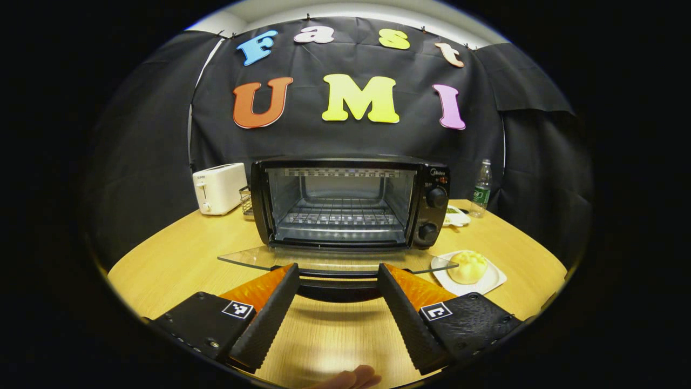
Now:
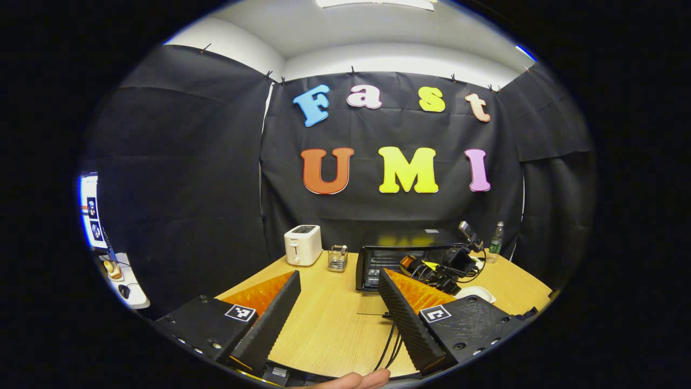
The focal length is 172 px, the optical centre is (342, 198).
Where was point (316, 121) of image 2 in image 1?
[255, 60]
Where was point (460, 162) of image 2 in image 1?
[427, 96]
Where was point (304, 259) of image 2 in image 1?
[215, 205]
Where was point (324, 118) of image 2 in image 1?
[265, 55]
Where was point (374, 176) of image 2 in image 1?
[316, 104]
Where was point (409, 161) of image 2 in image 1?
[362, 88]
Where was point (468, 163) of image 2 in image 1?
[437, 98]
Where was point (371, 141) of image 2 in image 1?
[316, 70]
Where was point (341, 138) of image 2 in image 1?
[280, 69]
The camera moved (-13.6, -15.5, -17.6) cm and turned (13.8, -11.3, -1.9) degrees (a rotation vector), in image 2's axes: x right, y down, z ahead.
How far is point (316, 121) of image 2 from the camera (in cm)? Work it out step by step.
Same point in image 1: (255, 60)
Lens distortion: too large to triangulate
Estimated depth ~ 94.6 cm
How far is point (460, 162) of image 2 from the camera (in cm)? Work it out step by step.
Same point in image 1: (427, 96)
Lens distortion: too large to triangulate
Estimated depth ~ 80.8 cm
